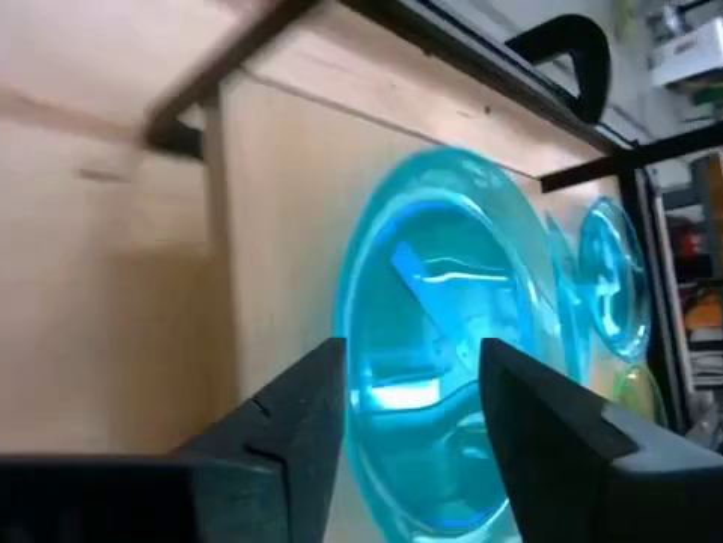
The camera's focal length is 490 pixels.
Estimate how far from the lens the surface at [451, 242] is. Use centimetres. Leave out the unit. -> 19.1
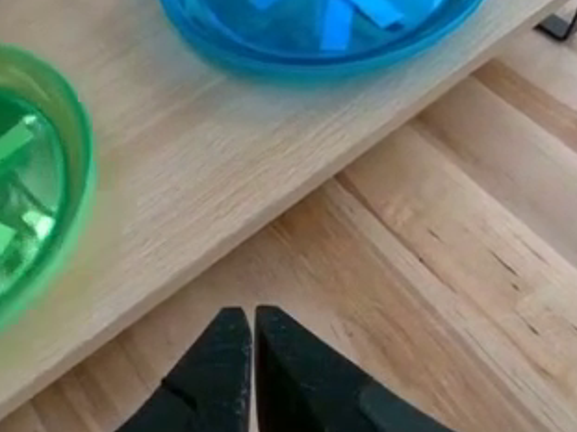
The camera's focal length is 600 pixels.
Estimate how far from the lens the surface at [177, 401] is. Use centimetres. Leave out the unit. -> 6.8
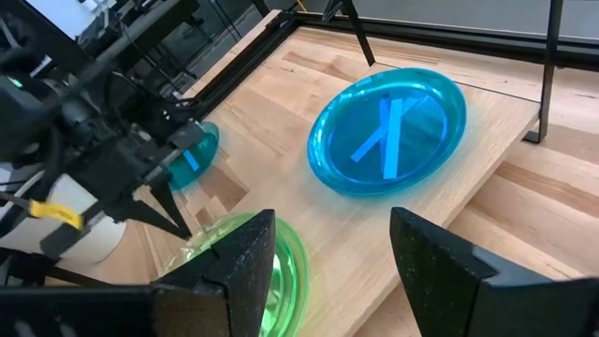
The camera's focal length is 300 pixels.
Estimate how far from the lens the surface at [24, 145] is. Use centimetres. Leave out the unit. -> 23.6
